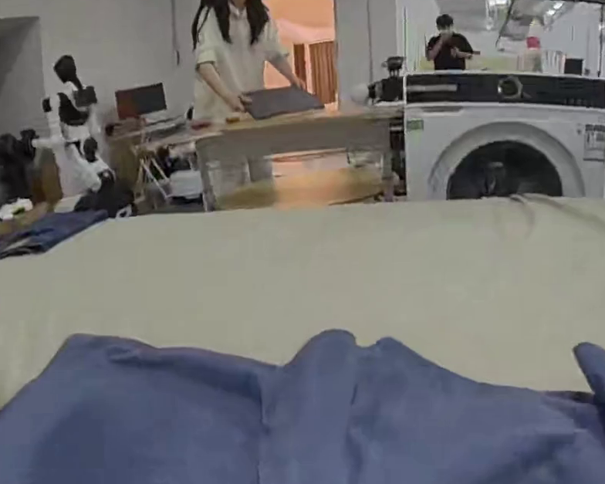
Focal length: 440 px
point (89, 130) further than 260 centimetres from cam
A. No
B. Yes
B.
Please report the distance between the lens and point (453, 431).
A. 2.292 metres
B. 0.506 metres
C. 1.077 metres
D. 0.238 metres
D.
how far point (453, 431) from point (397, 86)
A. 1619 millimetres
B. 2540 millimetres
B.
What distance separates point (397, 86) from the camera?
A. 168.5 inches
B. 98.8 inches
B.
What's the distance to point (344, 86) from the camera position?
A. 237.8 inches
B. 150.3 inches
A.
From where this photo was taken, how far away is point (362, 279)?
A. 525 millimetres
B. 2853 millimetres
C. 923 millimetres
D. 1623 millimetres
A.
